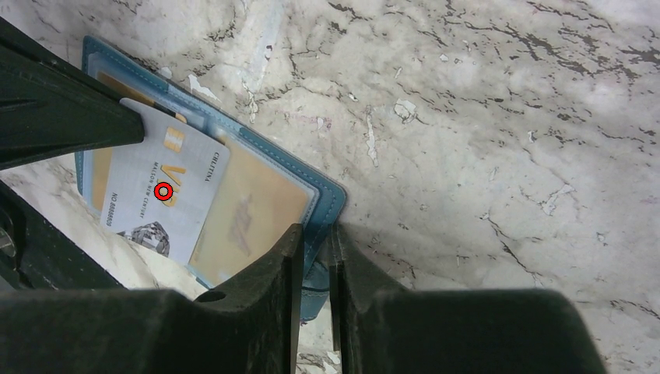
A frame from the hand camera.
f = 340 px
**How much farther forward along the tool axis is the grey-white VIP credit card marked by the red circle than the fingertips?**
approximately 0.030 metres

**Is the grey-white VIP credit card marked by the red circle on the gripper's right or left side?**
left

